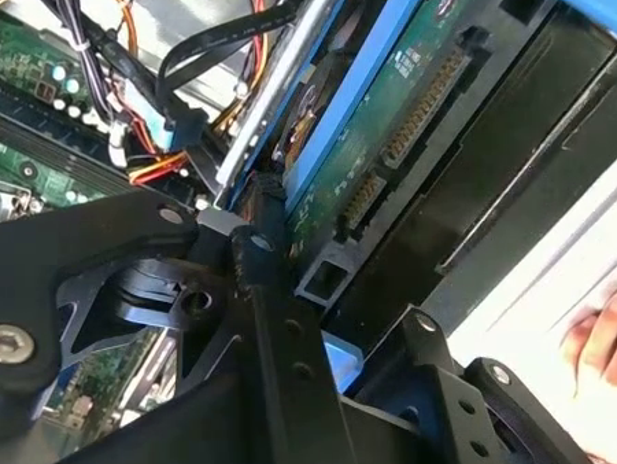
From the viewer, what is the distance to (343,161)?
0.427 feet

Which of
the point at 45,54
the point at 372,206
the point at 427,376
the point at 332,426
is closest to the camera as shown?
the point at 332,426

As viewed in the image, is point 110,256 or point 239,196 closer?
point 110,256

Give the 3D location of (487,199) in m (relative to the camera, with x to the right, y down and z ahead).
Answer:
(0.036, -0.006, 0.113)

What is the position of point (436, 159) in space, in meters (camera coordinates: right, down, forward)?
(0.025, -0.014, 0.111)

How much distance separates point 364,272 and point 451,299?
0.09 metres

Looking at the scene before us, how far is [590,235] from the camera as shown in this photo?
394 mm

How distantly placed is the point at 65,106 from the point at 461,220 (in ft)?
0.89

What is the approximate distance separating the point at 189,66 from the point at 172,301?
0.688ft

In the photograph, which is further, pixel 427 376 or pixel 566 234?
pixel 566 234

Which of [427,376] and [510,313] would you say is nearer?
[427,376]

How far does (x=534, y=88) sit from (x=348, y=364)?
0.07 metres

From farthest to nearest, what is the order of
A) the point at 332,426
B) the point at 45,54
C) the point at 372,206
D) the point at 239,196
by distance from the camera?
1. the point at 45,54
2. the point at 239,196
3. the point at 372,206
4. the point at 332,426

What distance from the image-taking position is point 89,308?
91mm

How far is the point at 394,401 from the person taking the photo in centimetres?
10.4

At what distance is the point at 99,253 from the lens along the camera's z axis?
87 mm

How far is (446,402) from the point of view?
0.293ft

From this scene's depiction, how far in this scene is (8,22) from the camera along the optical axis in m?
0.30

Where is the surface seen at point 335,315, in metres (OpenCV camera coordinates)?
(0.006, 0.019, 0.125)

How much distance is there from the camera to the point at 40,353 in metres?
0.06

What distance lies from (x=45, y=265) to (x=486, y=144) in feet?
0.27

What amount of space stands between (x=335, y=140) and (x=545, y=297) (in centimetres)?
33.5

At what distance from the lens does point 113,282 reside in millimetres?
100
